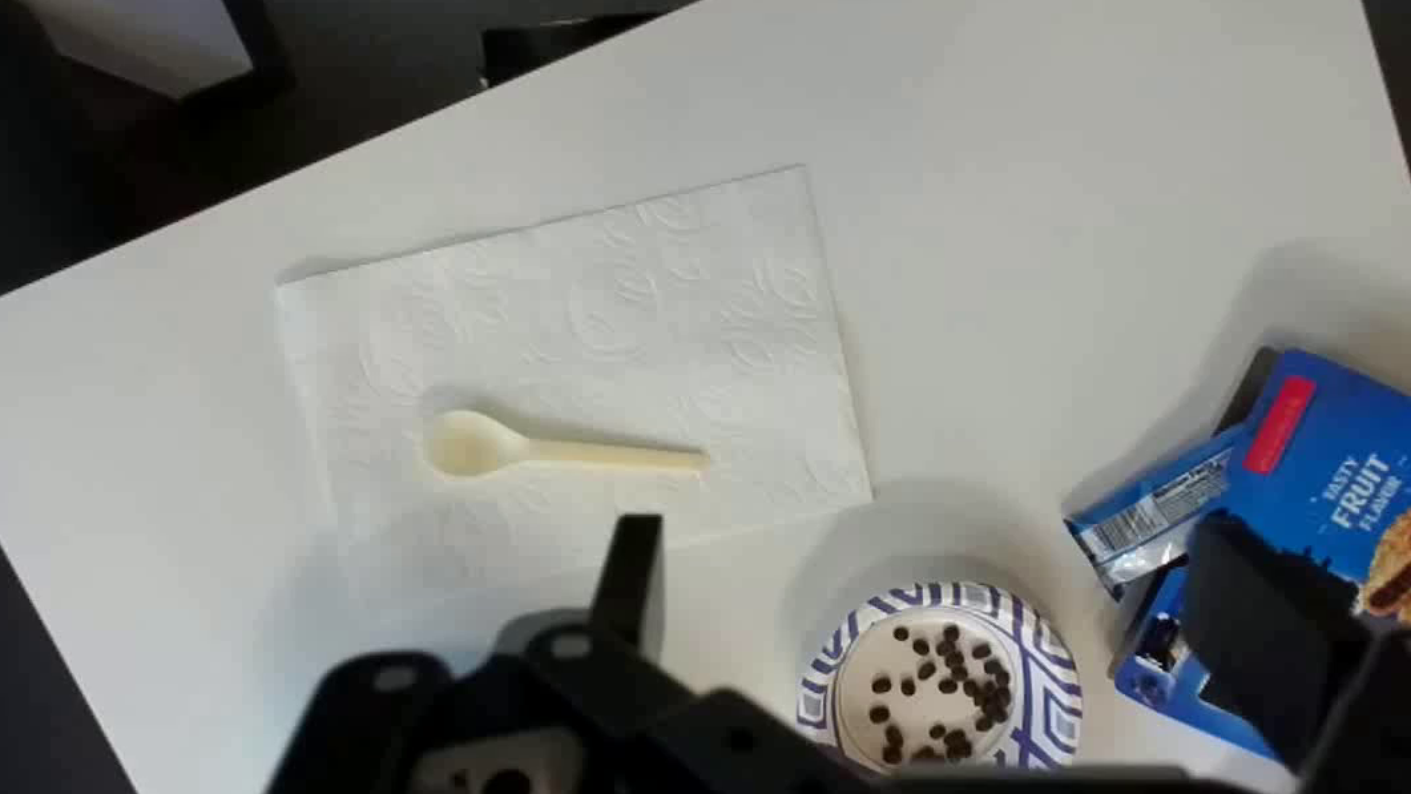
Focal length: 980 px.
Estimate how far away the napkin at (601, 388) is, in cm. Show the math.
Actual size ≈ 28.5 cm
Endpoints: (317, 453), (837, 335)
Size in pixels = √((837 - 317)² + (453 - 335)²) = 533 px
Depth = focal length × actual size / size in pixels = 980 × 28.5 / 533 = 52.4 cm
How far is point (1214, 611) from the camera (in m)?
0.151
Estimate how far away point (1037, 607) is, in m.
0.539
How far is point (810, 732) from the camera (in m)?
0.515
